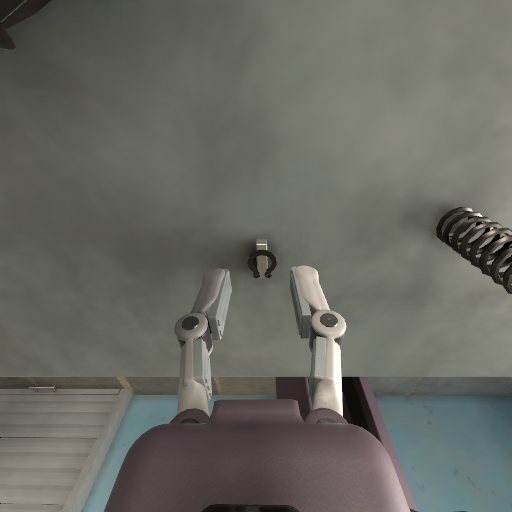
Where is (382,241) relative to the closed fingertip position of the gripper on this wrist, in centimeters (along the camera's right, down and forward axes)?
(6.9, -2.6, 1.5)

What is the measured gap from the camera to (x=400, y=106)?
3.88 inches

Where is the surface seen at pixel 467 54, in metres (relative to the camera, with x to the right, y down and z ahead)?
(0.080, -0.076, 0.089)

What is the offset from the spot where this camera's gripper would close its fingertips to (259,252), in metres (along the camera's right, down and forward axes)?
(0.000, -0.020, 0.012)

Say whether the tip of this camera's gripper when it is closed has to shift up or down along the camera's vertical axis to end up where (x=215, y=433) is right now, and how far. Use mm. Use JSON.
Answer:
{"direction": "down", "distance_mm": 21}

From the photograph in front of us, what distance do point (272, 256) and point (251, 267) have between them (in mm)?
14

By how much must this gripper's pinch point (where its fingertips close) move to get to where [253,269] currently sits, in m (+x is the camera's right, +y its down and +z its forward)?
(-0.004, -0.010, 0.018)

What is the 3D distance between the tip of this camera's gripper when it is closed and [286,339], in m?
0.08

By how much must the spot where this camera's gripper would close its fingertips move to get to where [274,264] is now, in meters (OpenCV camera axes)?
(0.008, -0.013, 0.016)

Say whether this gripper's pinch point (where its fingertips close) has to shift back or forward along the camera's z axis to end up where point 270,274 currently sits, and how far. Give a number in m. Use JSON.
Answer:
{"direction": "forward", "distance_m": 0.020}

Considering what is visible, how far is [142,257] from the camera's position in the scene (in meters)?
0.14

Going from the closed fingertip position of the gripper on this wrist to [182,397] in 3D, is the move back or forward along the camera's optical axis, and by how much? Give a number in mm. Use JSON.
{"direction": "back", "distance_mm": 46}

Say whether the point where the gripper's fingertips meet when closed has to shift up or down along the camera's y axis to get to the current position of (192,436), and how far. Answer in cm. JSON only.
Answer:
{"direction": "down", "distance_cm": 2.1}

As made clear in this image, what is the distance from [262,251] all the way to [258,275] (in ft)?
0.06

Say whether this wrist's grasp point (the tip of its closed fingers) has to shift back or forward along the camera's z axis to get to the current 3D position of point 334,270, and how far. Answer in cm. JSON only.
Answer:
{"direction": "forward", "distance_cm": 2.6}

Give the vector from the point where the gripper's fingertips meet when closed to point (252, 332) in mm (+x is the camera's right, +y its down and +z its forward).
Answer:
(-5, 40, 59)

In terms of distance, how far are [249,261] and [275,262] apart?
15 mm

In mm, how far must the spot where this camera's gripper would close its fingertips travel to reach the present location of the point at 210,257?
41

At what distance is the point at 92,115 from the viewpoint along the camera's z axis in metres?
0.10

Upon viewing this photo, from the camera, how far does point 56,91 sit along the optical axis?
98mm
